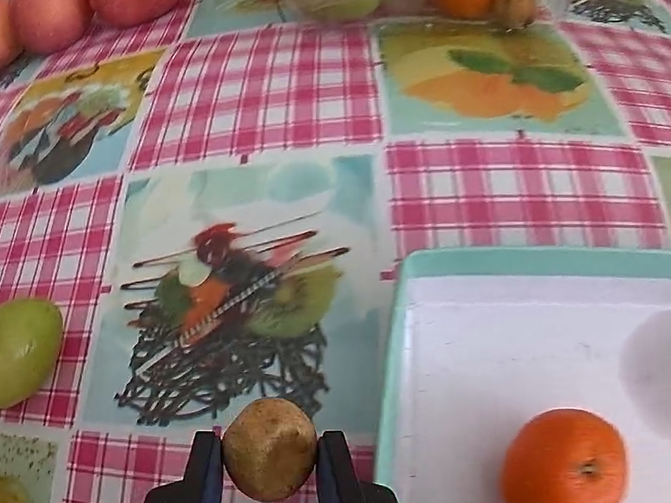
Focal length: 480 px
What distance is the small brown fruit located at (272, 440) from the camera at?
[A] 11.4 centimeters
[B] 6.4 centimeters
A
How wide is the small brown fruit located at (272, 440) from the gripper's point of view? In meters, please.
0.025 meters
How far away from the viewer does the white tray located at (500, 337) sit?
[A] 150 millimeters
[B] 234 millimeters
A
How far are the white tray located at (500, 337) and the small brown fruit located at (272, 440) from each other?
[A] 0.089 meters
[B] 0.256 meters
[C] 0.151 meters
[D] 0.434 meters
A
